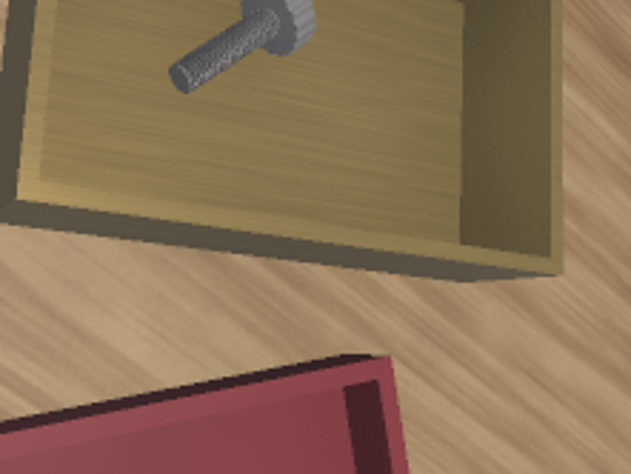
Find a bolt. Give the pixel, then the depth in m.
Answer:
(266, 24), 0.192 m

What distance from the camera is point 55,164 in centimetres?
17.3

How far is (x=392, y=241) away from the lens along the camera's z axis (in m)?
0.182

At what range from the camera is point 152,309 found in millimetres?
185

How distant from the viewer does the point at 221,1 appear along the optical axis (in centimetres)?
20.1

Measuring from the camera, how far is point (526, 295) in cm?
25.0

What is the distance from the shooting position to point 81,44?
0.588 feet

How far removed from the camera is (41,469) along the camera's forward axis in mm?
164

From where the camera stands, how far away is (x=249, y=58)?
0.203 meters
